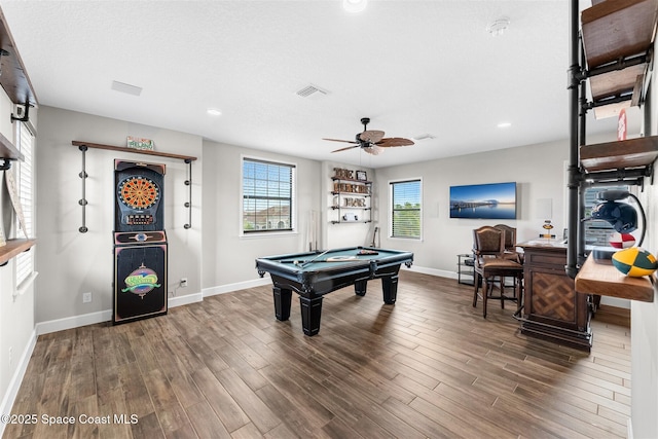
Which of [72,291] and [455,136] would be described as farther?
[455,136]

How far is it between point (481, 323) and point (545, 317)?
69cm

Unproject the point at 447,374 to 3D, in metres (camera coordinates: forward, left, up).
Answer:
(2.48, -1.03, -1.35)

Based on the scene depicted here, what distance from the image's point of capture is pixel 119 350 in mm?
2965

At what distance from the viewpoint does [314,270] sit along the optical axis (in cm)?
304

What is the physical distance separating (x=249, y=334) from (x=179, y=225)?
2125 millimetres

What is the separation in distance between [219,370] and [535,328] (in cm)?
335

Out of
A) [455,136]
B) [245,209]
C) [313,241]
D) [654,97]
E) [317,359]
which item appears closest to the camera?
[654,97]

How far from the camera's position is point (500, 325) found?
11.6 feet

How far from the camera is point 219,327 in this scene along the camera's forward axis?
3549mm

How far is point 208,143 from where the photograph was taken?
489cm

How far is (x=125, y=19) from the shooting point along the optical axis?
1.91m

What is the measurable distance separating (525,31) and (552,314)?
110 inches

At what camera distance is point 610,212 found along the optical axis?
1002 mm

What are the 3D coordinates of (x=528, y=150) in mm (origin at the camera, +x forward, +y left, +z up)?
(5145, -3597, 1239)

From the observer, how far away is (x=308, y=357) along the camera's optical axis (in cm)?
279

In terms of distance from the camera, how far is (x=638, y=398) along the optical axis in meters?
1.33

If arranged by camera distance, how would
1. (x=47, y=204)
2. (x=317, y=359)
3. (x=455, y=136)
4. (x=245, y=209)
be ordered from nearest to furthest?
(x=317, y=359) < (x=47, y=204) < (x=455, y=136) < (x=245, y=209)

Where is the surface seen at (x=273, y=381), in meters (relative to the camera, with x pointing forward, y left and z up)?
(2.40, 0.46, -1.36)

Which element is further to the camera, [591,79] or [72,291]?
[72,291]

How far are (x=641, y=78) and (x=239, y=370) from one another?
3107 millimetres

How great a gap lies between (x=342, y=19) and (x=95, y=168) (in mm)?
3662

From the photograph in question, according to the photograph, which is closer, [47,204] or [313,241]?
[47,204]
